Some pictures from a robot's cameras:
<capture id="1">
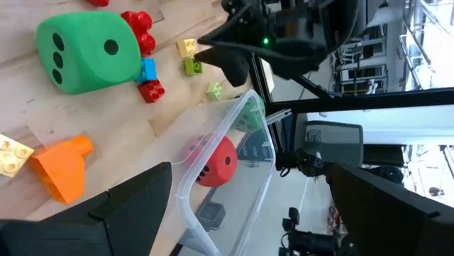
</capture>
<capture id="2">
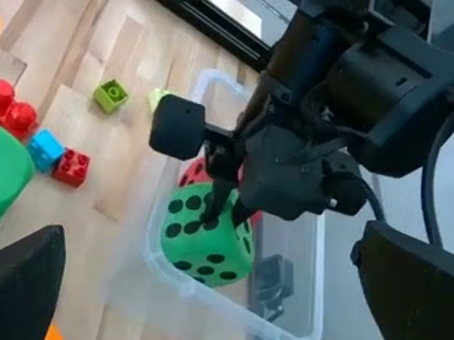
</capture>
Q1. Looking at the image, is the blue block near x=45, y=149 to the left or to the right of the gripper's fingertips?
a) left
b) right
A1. a

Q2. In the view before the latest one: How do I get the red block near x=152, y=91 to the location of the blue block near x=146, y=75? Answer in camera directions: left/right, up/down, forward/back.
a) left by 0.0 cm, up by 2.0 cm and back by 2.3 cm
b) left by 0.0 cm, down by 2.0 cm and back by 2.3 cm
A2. a

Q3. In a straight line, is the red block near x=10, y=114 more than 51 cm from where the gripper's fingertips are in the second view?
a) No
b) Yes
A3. a

